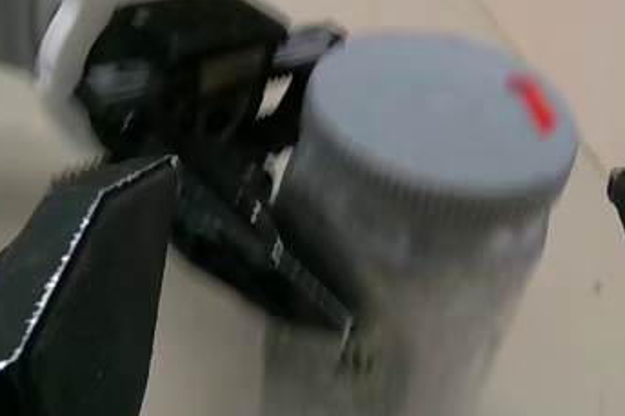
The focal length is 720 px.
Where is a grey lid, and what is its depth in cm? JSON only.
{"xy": [435, 120], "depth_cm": 13.2}
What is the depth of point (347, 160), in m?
0.128
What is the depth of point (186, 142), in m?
0.177
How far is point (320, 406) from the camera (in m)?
0.165
